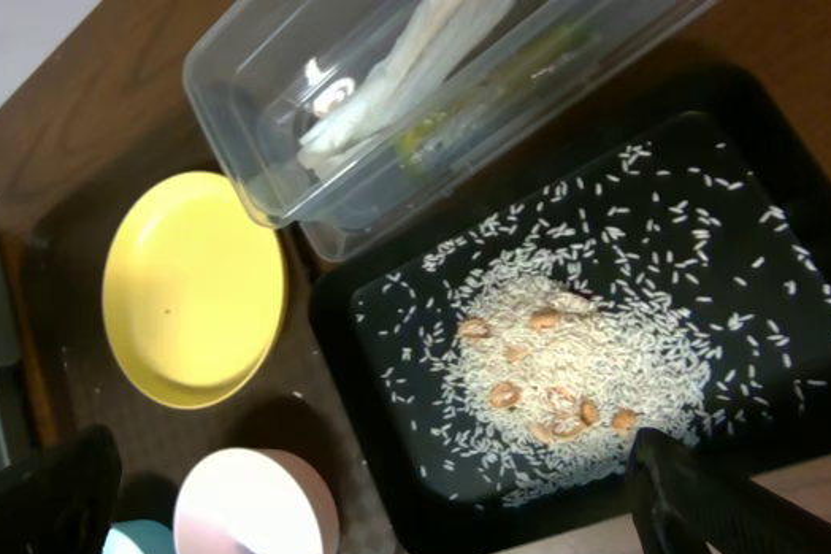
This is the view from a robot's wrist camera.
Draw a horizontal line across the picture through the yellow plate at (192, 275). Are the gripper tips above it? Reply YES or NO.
NO.
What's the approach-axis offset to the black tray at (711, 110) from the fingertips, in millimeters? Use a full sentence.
The remaining forward travel before the fingers are even with the black tray at (711, 110) is 217 millimeters.
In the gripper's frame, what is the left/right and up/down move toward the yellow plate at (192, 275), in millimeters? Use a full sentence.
The in-plane displacement from the gripper axis to the yellow plate at (192, 275) amounts to 145 millimeters to the left and 98 millimeters down.
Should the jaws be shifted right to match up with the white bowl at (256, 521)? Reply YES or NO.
NO
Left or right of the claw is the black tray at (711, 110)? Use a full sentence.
The black tray at (711, 110) is positioned to the gripper's right.
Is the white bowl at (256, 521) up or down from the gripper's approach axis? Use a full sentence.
In the end effector's frame, the vertical direction toward the white bowl at (256, 521) is down.
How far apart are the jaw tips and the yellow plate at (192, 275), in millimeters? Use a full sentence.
The distance from the fingertips to the yellow plate at (192, 275) is 359 millimeters.
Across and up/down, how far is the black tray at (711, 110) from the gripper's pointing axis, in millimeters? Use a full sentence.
The alignment correction needed for the black tray at (711, 110) in the gripper frame is 184 millimeters to the right and 42 millimeters up.
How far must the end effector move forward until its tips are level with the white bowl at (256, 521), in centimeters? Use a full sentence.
Moving straight along its axis, the tool tip reaches the level of the white bowl at (256, 521) after 19.9 centimeters.
